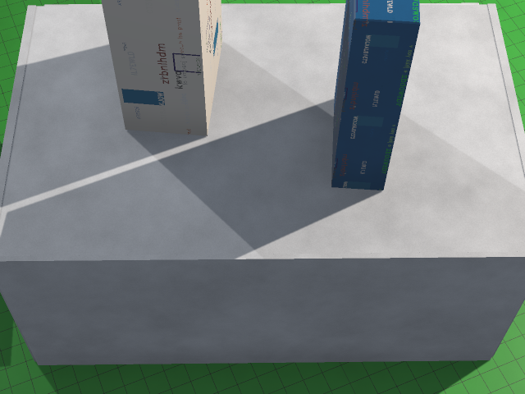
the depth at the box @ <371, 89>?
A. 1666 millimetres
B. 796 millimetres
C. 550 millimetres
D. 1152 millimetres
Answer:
C.
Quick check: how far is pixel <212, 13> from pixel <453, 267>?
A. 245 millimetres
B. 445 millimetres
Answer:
A.
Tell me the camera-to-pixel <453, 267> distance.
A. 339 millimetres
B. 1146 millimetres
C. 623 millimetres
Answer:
C.
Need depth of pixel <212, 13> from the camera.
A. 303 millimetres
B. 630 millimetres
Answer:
B.
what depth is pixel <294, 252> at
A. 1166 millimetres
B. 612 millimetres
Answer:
B.
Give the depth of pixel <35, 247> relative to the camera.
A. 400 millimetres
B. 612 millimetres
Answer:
B.
